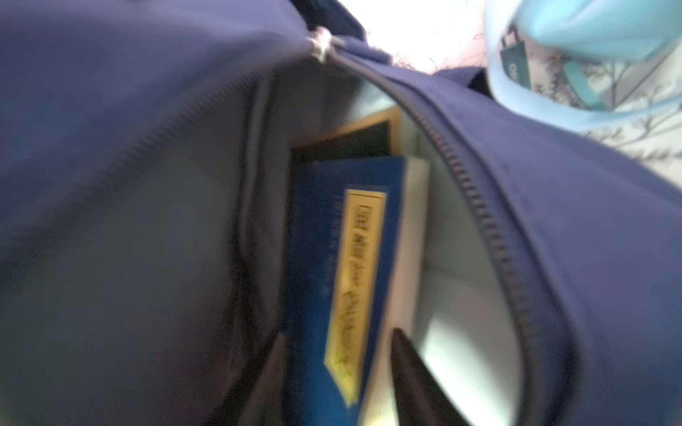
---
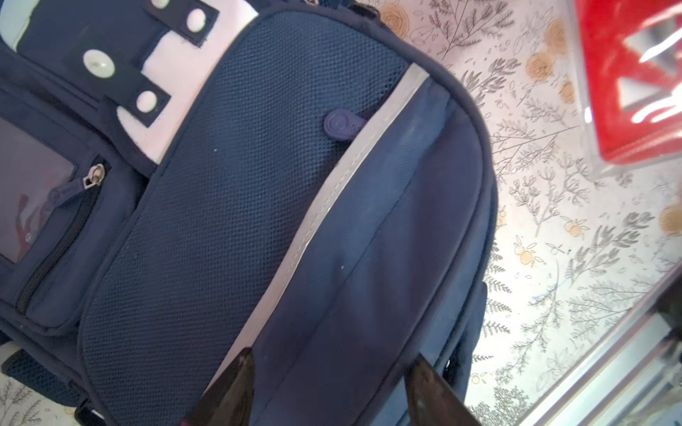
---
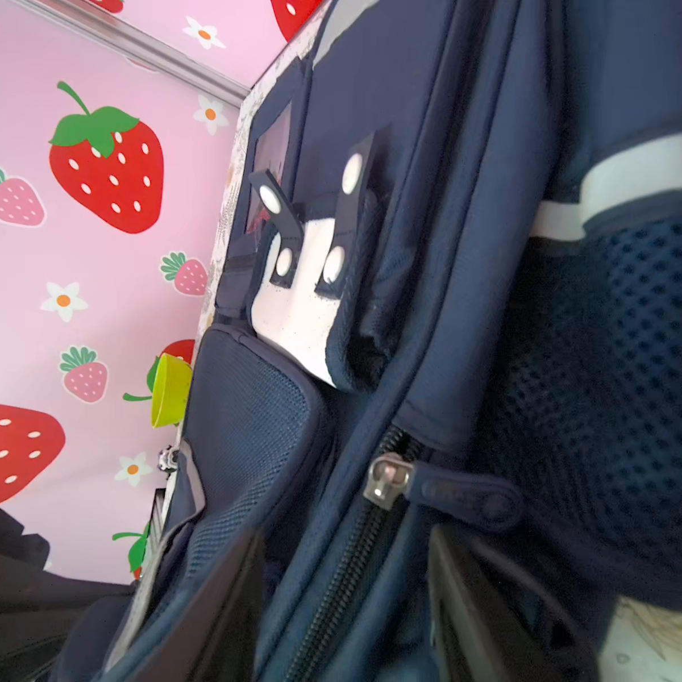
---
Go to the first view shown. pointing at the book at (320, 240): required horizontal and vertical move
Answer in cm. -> left by 0.8 and up by 0.9
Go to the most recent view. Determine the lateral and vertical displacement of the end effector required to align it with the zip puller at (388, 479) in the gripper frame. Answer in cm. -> right by 1.2 and up by 1.0
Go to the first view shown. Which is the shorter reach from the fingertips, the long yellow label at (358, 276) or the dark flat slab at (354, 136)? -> long yellow label
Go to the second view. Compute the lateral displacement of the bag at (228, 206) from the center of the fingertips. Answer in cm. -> left by 5.7
